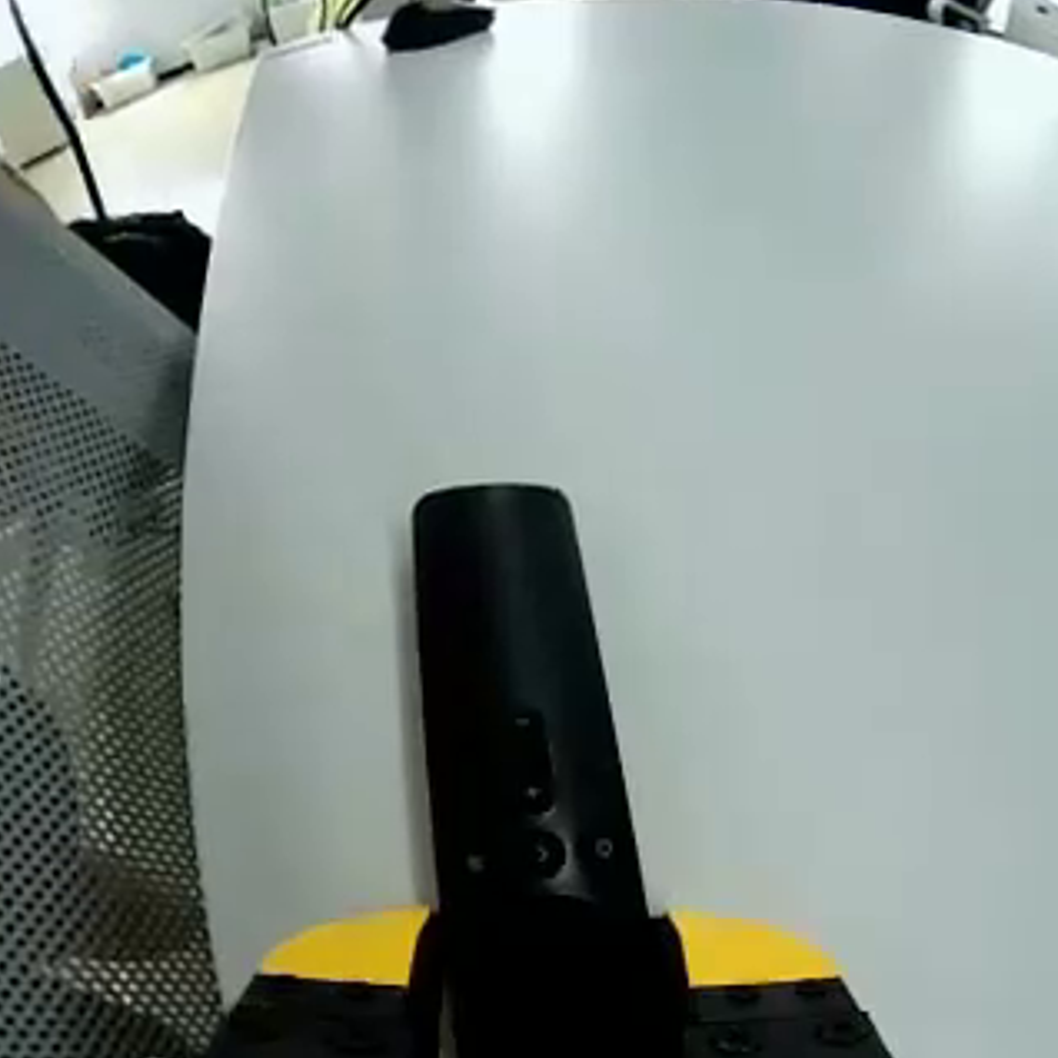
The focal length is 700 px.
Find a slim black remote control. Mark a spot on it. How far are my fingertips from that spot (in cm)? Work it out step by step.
Where the fingertips would meet: at (607, 881), depth ≈ 12.8 cm
Slim black remote control: at (550, 939), depth ≈ 10.5 cm
Ahead = object depth - fingertip depth = 10.5 - 12.8 = -2.3 cm
Right of the fingertips ≈ -1.1 cm
Down from the fingertips ≈ 0.1 cm
Total distance = sqrt(ahead^2 + right^2 + down^2) = sqrt((-2.3)^2 + (-1.1)^2 + 0.1^2) = 2.6 cm
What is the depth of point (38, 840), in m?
0.125
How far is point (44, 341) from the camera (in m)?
0.171
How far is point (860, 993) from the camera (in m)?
0.112
